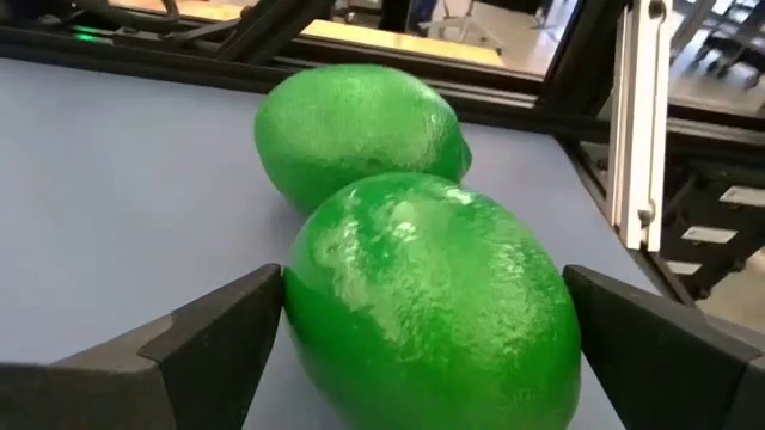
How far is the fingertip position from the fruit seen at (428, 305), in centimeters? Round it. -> 3
